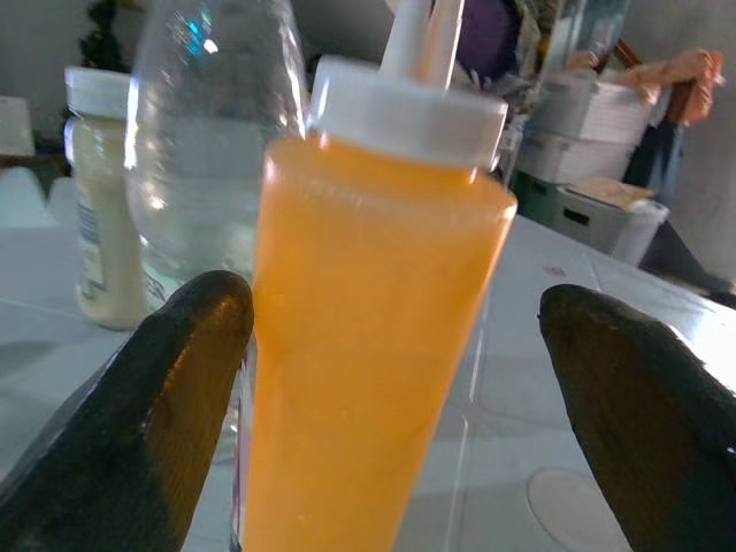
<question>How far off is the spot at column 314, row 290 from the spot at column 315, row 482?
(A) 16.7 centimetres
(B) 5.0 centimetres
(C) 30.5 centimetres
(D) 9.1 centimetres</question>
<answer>(B)</answer>
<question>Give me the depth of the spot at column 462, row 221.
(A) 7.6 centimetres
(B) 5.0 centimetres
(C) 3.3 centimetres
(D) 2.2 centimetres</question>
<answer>(A)</answer>
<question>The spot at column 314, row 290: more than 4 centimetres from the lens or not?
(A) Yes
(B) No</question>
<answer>(A)</answer>
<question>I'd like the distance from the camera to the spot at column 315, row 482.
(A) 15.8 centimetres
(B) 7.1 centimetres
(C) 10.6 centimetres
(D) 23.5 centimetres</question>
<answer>(C)</answer>
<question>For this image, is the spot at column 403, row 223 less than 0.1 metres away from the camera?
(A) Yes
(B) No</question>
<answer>(A)</answer>
